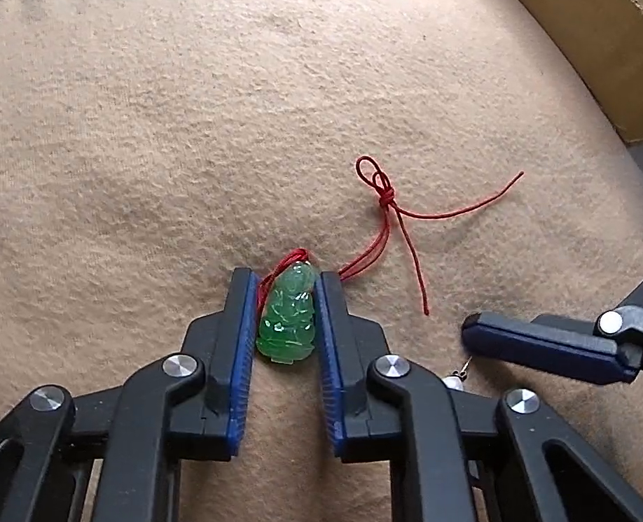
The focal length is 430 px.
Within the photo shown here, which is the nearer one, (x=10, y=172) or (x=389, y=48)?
(x=10, y=172)

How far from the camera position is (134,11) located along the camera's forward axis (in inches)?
5.42

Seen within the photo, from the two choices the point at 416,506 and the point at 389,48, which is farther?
the point at 389,48

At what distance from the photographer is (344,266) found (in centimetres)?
13.0

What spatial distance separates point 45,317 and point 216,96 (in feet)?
0.297

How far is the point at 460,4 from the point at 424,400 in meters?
0.201

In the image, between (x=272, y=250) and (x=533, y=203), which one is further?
(x=533, y=203)

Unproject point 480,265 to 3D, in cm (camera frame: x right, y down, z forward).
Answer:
(5.5, 0.3, 14.3)

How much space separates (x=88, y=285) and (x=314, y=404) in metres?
0.071

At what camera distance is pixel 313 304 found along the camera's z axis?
12.1 cm

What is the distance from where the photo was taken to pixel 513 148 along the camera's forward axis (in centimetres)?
16.4

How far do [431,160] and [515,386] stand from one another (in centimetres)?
8.6

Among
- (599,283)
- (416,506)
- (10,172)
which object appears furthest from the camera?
(599,283)

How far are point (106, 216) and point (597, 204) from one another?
20.0 cm

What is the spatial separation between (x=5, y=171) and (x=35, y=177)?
1.1 centimetres

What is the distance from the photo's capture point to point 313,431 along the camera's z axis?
0.378ft

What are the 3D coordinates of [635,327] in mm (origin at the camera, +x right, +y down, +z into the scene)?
(94, 25, 104)

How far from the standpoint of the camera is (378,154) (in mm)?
144

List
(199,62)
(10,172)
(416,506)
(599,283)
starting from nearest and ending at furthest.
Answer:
(416,506) → (10,172) → (199,62) → (599,283)

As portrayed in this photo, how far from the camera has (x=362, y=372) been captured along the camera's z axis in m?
0.084

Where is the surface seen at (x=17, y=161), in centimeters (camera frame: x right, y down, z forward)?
(-9.6, -2.8, 11.0)

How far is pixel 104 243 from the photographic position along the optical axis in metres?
0.113

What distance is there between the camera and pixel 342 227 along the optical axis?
0.134 meters
